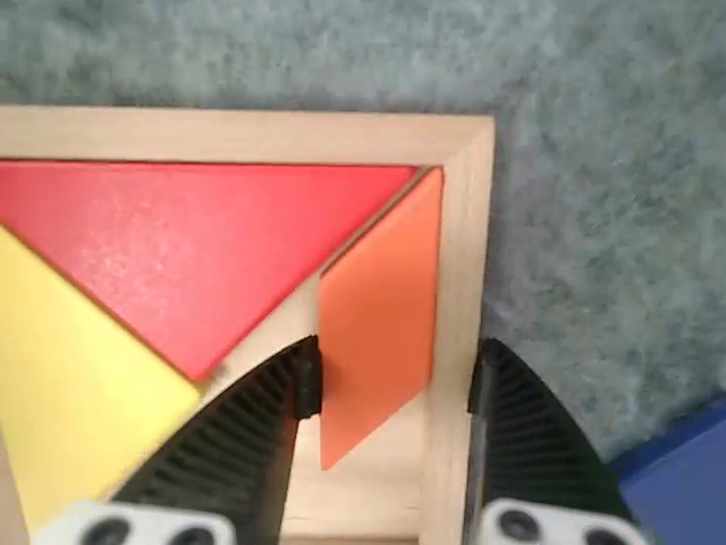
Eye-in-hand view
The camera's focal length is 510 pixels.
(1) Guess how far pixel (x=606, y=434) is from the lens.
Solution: Approx. 13.0 cm
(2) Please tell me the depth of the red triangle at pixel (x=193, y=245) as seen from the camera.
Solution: Approx. 10.7 cm
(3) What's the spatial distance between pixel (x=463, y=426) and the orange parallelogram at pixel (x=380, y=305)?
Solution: Approx. 3.6 cm
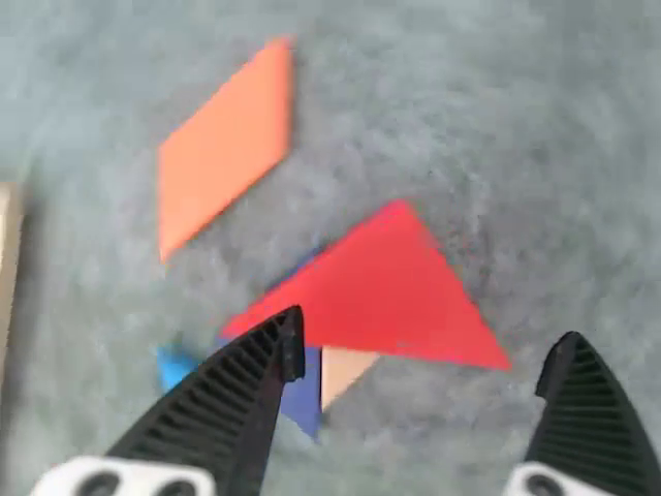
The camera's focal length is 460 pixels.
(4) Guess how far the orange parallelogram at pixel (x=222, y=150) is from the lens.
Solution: Approx. 13.7 cm
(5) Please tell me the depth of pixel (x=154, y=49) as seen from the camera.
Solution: Approx. 13.9 cm
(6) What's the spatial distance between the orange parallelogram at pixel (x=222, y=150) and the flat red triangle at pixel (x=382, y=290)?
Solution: Approx. 6.6 cm
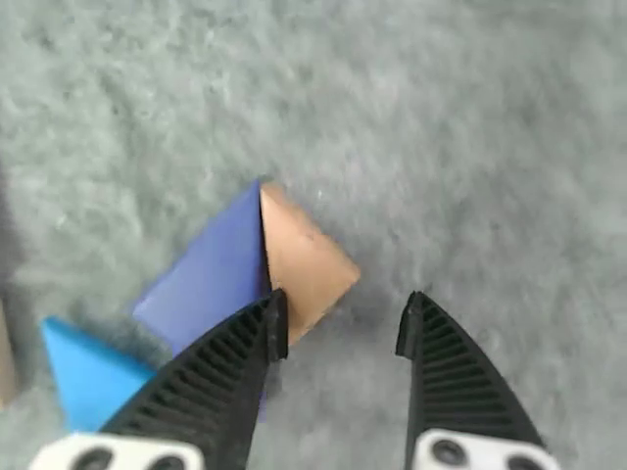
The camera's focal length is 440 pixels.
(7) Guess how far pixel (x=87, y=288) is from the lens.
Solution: Approx. 11.7 cm
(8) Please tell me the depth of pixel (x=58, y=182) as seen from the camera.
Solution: Approx. 11.2 cm
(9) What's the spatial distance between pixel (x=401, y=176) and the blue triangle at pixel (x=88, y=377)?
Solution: Approx. 9.7 cm
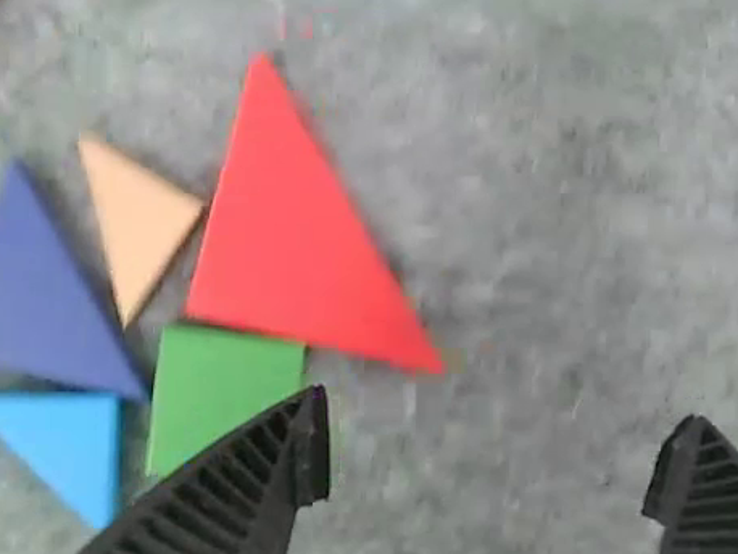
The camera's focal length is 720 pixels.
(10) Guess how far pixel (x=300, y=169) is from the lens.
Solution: Approx. 18.8 cm
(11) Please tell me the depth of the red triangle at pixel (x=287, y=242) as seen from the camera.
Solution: Approx. 18.5 cm
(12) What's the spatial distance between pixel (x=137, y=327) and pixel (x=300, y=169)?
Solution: Approx. 5.7 cm
